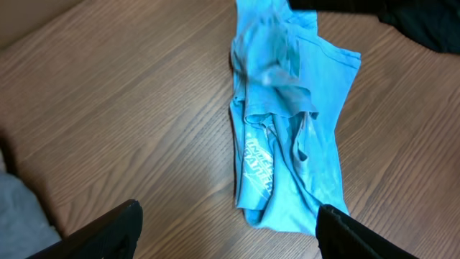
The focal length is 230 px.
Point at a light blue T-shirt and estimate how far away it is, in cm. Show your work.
Position in the image: (295, 72)
Opposite edges: (230, 111), (336, 120)
Apparent size = sqrt((336 - 230)^2 + (120 - 111)^2) = 106 px
Physical size: about 17.9 cm
Distance from the camera = focal length * physical size / apparent size = 230 * 17.9 / 106 = 38.8 cm
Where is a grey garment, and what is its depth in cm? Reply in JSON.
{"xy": [27, 234], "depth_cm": 27.1}
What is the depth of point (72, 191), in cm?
33.2
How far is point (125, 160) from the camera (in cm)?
34.8
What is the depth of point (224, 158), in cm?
36.3
